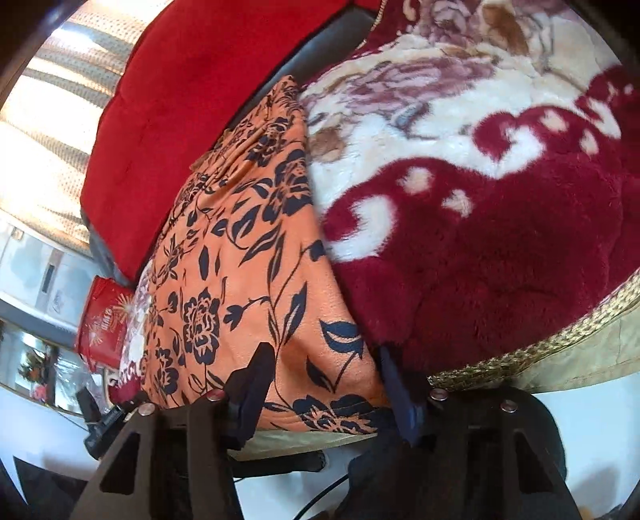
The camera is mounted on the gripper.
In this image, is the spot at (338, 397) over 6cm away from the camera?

yes

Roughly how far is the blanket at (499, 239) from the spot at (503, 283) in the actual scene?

about 2.0cm

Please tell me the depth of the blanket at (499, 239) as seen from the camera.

about 8.7cm

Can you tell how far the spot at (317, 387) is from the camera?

about 10.5cm

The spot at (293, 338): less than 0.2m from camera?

yes

